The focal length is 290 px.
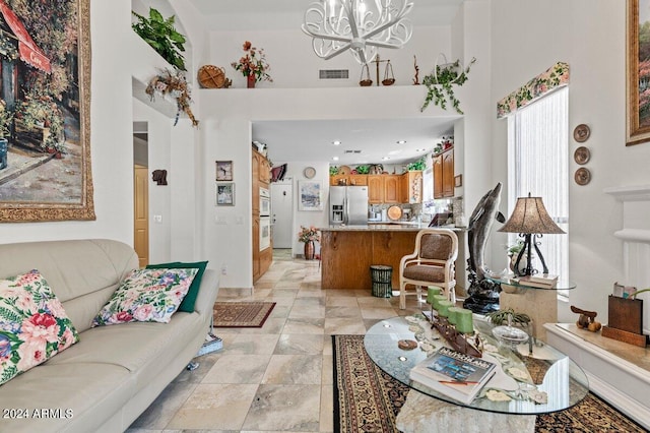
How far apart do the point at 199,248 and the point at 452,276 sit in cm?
327

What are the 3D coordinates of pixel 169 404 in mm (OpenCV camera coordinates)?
(-926, 1113, 1703)

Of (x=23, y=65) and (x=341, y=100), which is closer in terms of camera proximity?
(x=23, y=65)

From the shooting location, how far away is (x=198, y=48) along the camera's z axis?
395 cm

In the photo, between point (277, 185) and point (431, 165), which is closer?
point (431, 165)

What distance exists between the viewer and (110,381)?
3.80 feet

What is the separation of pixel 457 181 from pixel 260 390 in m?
3.51

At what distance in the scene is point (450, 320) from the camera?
1.60 meters

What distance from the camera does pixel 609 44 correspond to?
6.76ft

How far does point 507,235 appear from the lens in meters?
3.47

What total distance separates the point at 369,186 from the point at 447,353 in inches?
242

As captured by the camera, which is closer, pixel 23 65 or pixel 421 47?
pixel 23 65

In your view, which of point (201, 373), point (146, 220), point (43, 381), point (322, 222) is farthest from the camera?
point (322, 222)

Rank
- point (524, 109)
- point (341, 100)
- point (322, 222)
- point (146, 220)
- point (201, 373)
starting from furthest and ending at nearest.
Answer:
point (322, 222) → point (146, 220) → point (341, 100) → point (524, 109) → point (201, 373)

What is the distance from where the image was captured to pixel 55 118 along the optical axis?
1848 mm

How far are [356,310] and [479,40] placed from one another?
148 inches

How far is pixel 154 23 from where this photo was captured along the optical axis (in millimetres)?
2965

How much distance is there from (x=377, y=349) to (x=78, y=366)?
1345 millimetres

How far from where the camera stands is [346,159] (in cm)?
673

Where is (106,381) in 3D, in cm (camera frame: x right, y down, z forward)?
(-87, 66, 115)

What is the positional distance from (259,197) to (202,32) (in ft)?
8.21

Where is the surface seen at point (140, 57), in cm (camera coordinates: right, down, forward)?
(-176, -152, 274)

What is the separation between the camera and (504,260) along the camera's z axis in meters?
3.49
